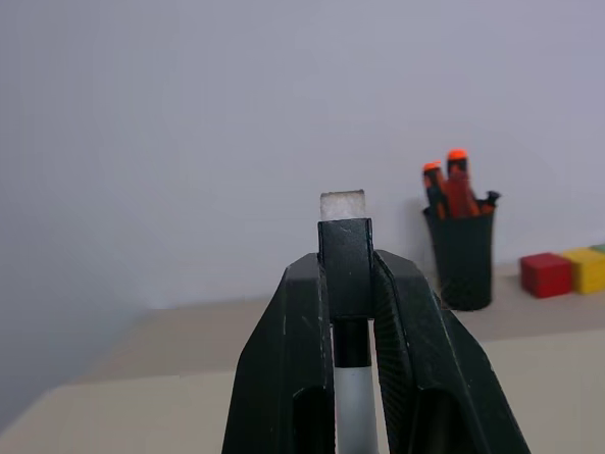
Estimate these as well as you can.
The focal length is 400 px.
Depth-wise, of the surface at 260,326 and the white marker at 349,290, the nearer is the surface at 260,326.
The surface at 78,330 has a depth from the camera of 694 mm.
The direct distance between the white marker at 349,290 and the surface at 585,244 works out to 612 mm.
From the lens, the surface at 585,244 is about 564 mm away.
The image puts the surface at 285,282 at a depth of 82 mm.
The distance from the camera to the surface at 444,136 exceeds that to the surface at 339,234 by 454 mm.
